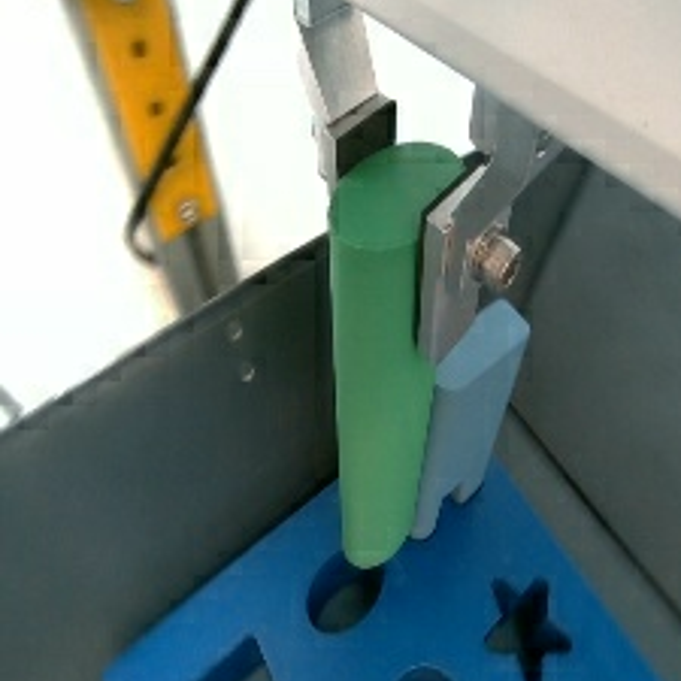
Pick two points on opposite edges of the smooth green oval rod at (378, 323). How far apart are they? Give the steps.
Physical span ≈ 15.6 cm
Edge pixels: (348, 557), (401, 146)
Apparent span = √((401 − 348)² + (557 − 146)²) = 414 px
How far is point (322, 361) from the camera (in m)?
0.275
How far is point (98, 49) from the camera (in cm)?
19.1
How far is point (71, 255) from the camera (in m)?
0.390
